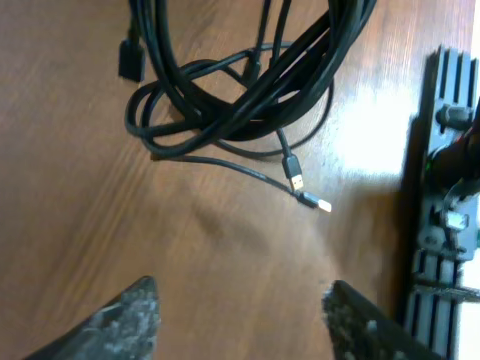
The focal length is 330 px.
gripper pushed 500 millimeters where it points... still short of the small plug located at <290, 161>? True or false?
False.
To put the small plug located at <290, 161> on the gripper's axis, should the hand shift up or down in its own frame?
Down.
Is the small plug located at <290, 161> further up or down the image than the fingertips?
Up.
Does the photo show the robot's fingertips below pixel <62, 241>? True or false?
True.
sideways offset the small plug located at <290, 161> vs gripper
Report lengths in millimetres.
51 millimeters right.
